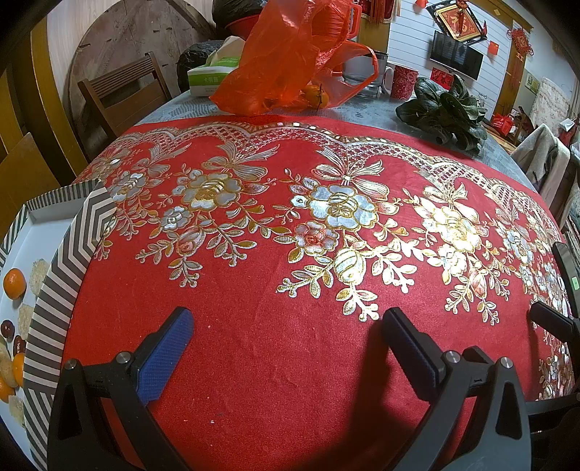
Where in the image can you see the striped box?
(65, 290)

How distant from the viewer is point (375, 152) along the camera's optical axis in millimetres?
215

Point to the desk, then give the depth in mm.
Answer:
(290, 362), 100 mm

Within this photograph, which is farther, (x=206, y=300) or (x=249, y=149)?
(x=249, y=149)

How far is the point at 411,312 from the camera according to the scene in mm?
113

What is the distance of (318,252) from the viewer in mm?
138

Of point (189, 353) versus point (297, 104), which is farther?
point (297, 104)

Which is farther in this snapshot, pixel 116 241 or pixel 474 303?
pixel 116 241

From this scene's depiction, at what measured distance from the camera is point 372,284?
0.125 m

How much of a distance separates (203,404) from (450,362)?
0.368 ft

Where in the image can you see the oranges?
(14, 284)

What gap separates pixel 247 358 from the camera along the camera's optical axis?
3.95 inches

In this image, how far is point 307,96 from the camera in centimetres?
26.8

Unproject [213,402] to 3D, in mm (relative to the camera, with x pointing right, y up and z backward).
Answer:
(-37, -78, -85)

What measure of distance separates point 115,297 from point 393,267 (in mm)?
188

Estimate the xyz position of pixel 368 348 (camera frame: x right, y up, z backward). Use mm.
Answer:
(42, -55, -103)

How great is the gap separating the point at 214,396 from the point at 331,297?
3.27 inches

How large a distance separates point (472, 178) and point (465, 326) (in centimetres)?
20.7

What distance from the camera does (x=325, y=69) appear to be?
27.9 cm

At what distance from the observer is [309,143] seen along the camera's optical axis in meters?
0.219
